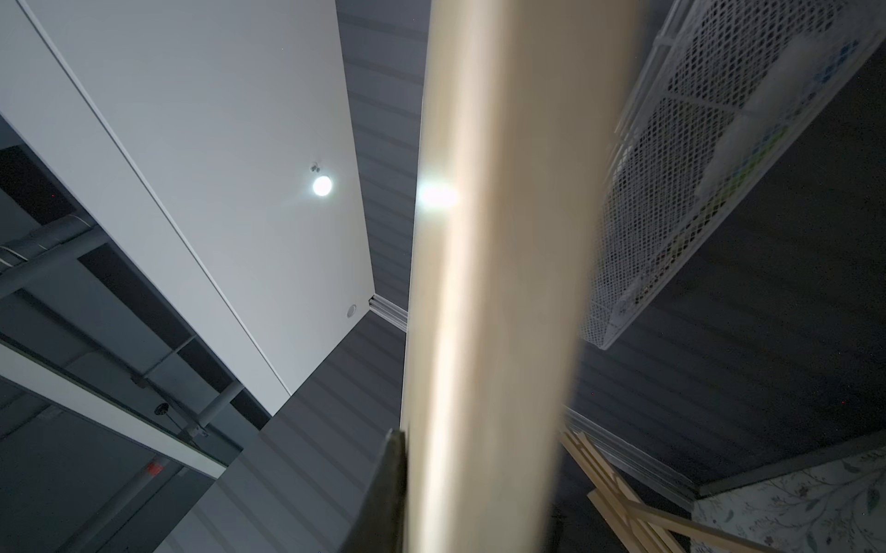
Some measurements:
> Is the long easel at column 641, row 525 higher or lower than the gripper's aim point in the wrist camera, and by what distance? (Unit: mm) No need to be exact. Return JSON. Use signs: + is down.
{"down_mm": 335}
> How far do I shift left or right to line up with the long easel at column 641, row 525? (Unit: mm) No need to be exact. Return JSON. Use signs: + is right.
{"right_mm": 256}
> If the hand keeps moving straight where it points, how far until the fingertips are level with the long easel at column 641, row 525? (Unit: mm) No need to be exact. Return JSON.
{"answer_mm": 146}
